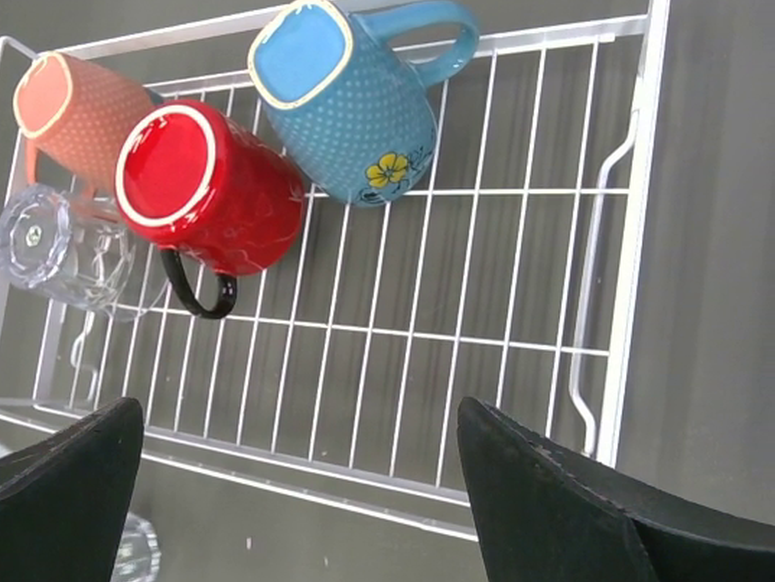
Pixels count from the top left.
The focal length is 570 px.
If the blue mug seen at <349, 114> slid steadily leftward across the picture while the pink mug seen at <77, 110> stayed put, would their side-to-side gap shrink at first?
yes
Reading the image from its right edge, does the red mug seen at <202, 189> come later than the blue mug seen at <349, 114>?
yes
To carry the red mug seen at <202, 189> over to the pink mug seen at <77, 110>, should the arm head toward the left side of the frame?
yes
